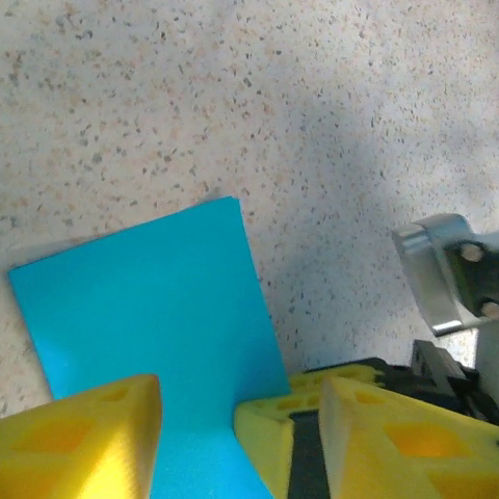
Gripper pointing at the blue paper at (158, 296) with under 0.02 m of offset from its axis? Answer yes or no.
No.

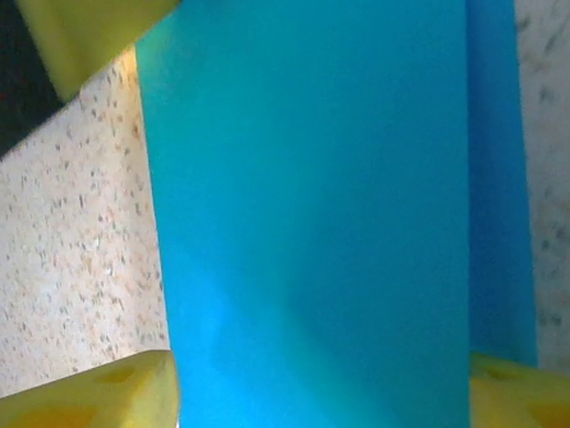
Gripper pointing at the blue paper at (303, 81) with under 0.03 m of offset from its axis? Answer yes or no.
No.

